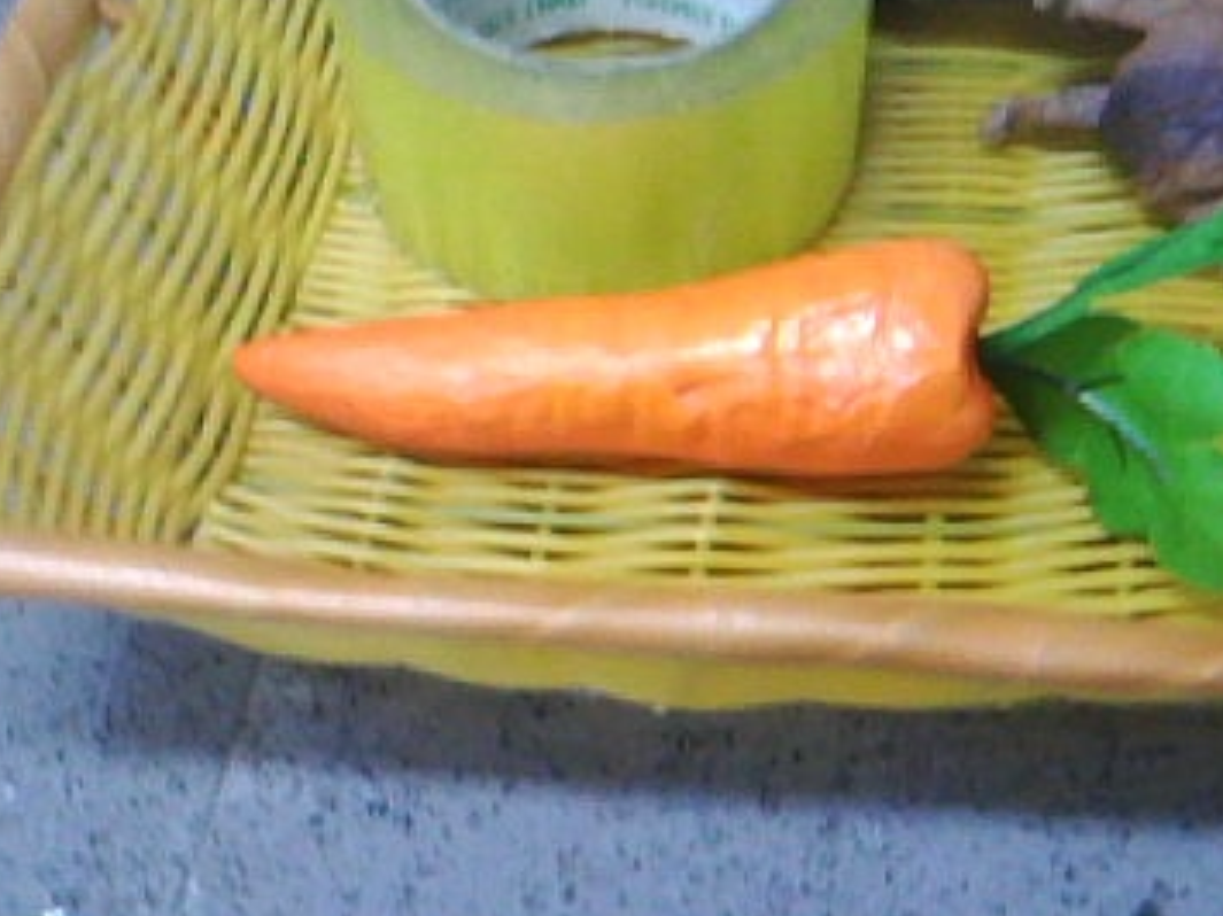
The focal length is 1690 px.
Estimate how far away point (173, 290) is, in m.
0.326
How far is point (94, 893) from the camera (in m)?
0.292
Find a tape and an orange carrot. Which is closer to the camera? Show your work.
Tape: at (587, 8), depth ≈ 39.8 cm
Orange carrot: at (818, 366), depth ≈ 29.6 cm
Compare the depths: 29.6 < 39.8
Answer: orange carrot
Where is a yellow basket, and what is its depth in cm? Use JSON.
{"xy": [146, 198], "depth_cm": 32.7}
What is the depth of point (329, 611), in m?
0.241
